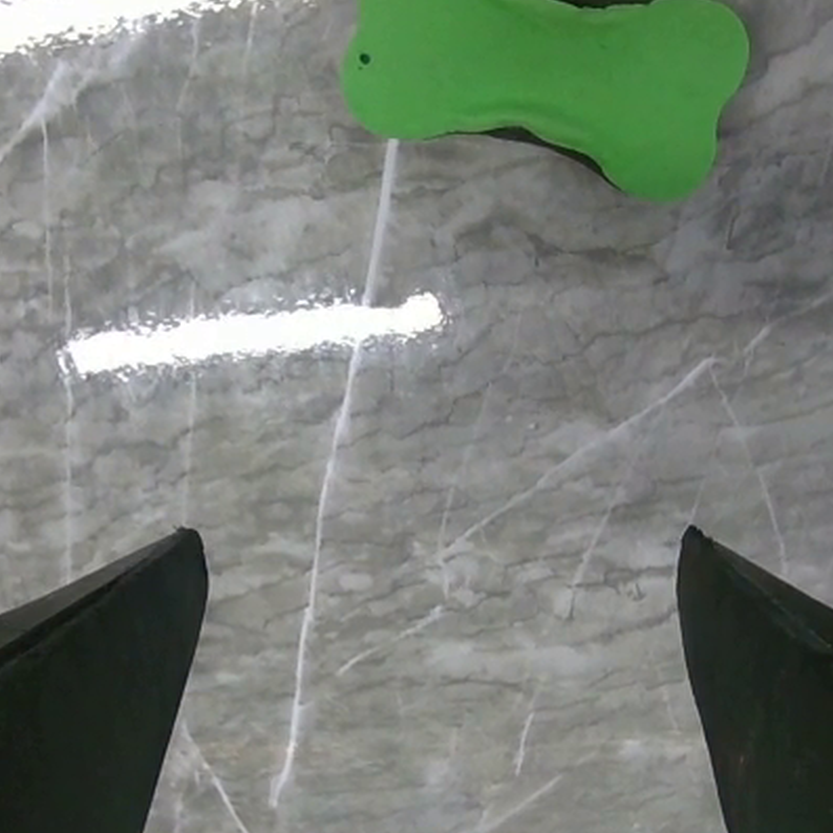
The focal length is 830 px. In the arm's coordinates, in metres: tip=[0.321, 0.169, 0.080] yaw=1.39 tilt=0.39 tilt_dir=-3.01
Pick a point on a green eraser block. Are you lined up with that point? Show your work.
Green eraser block: at (613, 78)
Going straight down, the gripper lands at: (481, 393)
Gap right in the image: about 0.027 m
Gap up in the image: about 0.075 m
Image right, in the arm's axes = (cos(yaw), sin(yaw)) = (cos(1.39), sin(1.39)) = (0.180, 0.984)
Image up, in the arm's axes = (-sin(yaw), cos(yaw)) = (-0.984, 0.180)
Move = gap right * image right + gap up * image up = 0.027 * (0.180, 0.984) + 0.075 * (-0.984, 0.180) = (-0.069, 0.040) m
Goal = tip + move = (0.321, 0.169) + (-0.069, 0.040) = (0.252, 0.209) m
Distance to move = sqrt((-0.069)^2 + 0.040^2) = 0.080 m
Lined up (within 0.02 m)? 0.080 >= 0.02, so no
